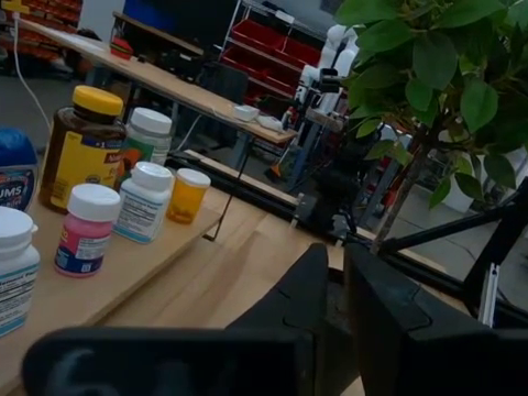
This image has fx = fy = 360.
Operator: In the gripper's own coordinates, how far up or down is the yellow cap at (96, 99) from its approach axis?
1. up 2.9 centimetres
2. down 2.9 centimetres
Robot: 1
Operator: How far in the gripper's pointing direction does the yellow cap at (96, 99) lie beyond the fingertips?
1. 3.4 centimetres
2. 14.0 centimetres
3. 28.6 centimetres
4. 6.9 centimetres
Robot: 3
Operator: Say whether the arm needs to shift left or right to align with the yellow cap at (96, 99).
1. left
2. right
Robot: 1
